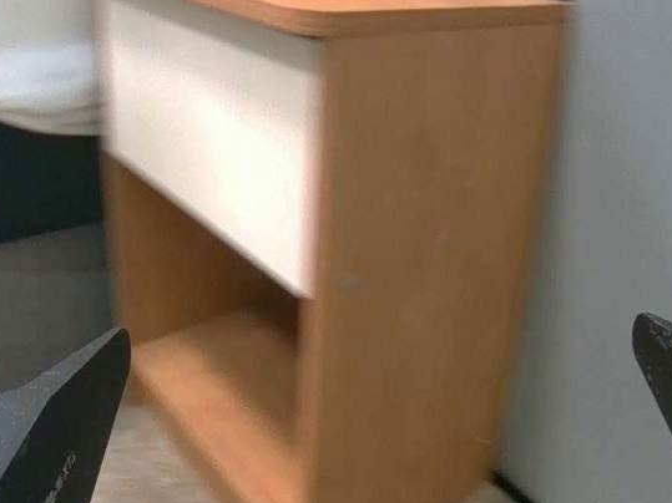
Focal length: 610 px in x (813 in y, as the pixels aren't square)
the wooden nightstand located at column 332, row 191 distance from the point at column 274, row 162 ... 5.0 centimetres.
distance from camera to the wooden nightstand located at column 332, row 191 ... 37.9 centimetres.
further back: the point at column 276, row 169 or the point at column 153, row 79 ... The point at column 153, row 79.
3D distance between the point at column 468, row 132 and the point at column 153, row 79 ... 27.0 centimetres.
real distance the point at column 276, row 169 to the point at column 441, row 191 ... 12.7 centimetres.
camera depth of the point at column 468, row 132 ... 45.8 centimetres.
